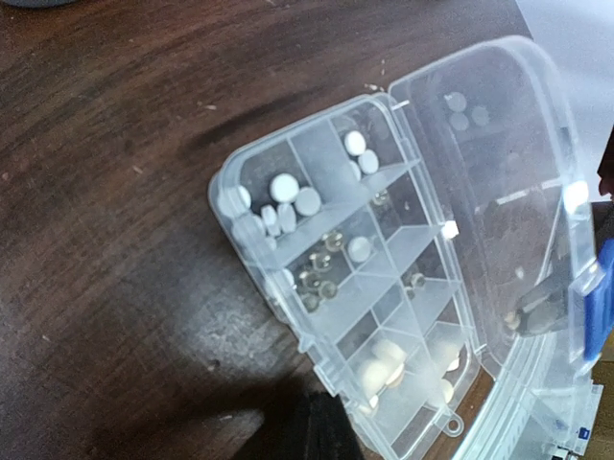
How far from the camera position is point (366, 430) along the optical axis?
0.094 meters

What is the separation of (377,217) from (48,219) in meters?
0.095

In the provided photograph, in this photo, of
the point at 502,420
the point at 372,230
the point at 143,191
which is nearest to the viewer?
the point at 143,191

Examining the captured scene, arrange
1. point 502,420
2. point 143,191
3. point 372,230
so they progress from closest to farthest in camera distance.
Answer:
point 143,191 → point 372,230 → point 502,420

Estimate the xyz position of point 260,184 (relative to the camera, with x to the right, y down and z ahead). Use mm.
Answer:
(-15, -15, 84)

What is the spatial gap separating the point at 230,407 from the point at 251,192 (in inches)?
2.38

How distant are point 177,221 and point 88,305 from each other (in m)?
0.030

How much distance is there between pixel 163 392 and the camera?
71 mm

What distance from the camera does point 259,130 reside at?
0.291 feet

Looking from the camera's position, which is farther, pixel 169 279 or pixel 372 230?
pixel 372 230

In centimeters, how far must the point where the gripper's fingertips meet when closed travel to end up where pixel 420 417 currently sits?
4.8

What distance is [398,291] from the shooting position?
0.355 ft

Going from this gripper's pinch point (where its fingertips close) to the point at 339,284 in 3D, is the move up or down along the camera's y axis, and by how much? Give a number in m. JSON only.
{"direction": "up", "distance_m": 0.040}

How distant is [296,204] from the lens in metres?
0.087

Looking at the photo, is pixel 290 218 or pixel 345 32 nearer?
pixel 290 218

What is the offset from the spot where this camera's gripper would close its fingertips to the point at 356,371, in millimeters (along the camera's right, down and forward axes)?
(12, -10, 5)

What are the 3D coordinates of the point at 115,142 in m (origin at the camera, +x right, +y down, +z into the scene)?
(-0.048, -0.024, 0.066)

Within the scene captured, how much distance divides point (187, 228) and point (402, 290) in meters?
0.073

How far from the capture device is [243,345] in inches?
3.33

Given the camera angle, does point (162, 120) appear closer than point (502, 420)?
Yes

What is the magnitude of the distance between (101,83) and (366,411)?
0.399ft

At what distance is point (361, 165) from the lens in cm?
10.2

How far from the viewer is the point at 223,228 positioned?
82 mm

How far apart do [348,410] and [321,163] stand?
7.6 cm

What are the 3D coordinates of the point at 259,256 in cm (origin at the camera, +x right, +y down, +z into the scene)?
(-1.3, 0.4, 7.6)

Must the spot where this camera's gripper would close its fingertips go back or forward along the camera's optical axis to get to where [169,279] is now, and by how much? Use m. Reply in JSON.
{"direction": "back", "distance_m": 0.020}

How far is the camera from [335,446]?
0.212 feet
